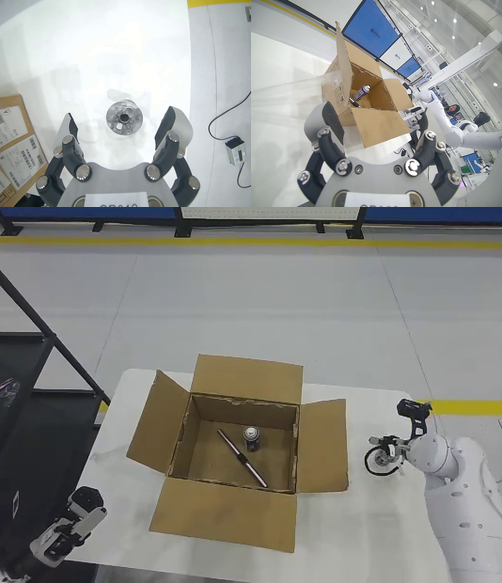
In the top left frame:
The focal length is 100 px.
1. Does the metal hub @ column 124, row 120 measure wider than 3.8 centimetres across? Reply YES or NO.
YES.
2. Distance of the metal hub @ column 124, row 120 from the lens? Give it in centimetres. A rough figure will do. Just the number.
16
